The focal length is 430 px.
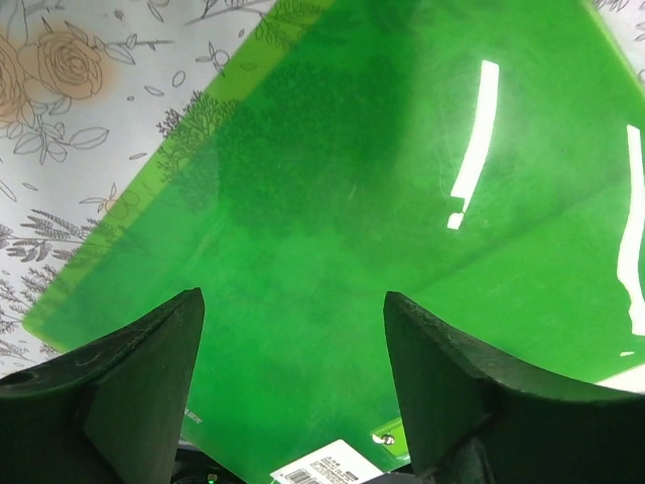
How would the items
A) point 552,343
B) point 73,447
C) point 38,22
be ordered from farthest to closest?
point 552,343
point 38,22
point 73,447

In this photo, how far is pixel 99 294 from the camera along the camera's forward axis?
0.780 ft

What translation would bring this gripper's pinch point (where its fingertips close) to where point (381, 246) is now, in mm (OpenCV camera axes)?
(38, -18, 56)

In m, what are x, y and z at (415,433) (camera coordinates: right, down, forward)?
(0.024, 0.049, 0.111)

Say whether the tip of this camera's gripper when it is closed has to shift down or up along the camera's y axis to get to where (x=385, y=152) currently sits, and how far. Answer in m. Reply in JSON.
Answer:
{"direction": "up", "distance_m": 0.057}

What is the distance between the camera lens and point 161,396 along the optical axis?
0.337ft

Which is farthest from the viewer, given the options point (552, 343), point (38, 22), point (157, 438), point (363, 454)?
point (363, 454)

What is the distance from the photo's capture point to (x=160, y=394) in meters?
0.101

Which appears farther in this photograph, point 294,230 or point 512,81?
point 294,230

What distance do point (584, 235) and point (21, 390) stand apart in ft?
0.680

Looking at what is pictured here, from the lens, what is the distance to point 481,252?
0.201m

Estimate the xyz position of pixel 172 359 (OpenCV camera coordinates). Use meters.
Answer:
(-0.039, 0.031, 0.111)

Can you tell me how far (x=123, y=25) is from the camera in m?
0.160

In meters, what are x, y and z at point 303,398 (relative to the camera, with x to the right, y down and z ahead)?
(-0.012, 0.097, 0.268)

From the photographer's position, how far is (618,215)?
0.189m

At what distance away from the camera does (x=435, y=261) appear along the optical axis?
20.6cm

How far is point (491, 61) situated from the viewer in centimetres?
16.1

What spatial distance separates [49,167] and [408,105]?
16.5 cm

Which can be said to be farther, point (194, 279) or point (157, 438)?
point (194, 279)

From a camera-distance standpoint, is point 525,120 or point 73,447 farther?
point 525,120

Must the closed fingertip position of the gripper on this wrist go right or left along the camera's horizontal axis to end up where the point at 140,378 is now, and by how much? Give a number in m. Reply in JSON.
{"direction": "left", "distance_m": 0.028}

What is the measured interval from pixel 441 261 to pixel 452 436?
5.00 inches

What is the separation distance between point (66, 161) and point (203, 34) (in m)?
0.091

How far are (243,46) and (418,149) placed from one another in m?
0.080

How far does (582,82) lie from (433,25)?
59 mm

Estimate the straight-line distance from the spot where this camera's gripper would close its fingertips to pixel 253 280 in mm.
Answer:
78

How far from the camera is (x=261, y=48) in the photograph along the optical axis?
0.163 metres
